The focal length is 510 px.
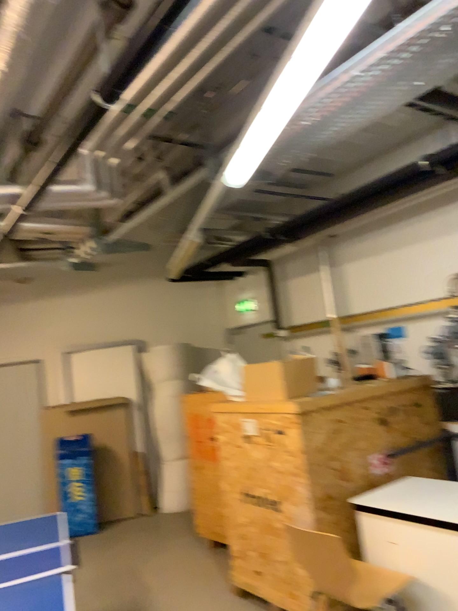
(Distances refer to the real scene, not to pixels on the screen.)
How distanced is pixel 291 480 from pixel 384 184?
2335 millimetres

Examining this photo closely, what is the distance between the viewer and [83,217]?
4352 mm

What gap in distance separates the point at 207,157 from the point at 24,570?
3429 mm

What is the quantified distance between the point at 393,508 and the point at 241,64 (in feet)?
8.15

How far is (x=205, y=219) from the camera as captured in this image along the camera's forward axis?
3957mm

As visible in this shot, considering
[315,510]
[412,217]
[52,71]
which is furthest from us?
[412,217]

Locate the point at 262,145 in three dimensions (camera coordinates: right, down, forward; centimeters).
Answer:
(20, -91, 301)

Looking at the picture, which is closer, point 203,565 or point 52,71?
point 52,71

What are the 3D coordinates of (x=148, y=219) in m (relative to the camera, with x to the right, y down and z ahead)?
(-0.63, -0.63, 4.02)

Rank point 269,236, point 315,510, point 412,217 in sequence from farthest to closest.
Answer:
1. point 269,236
2. point 412,217
3. point 315,510

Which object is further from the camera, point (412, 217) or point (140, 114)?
point (412, 217)

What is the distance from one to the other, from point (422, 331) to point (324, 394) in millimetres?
1748

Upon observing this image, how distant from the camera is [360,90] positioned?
2.56m

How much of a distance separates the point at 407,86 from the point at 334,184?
1397 millimetres

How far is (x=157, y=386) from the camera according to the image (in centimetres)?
498

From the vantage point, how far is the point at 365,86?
8.30ft

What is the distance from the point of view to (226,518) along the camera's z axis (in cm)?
351

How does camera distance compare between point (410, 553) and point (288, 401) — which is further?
point (288, 401)

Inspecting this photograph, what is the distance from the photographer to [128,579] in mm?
4102

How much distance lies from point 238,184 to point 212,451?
1870 millimetres

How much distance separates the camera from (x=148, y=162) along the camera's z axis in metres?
4.13

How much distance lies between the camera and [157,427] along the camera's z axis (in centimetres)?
495

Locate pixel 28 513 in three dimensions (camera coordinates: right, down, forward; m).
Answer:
(-1.61, 1.73, 4.09)
